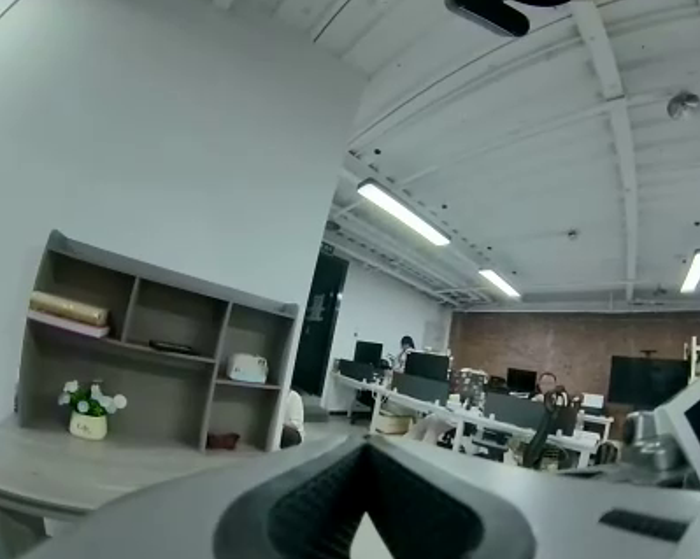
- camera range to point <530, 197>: 216cm.
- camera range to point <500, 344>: 458cm.
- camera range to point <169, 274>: 80cm.
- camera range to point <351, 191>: 276cm.
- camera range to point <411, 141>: 198cm.
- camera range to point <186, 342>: 83cm.
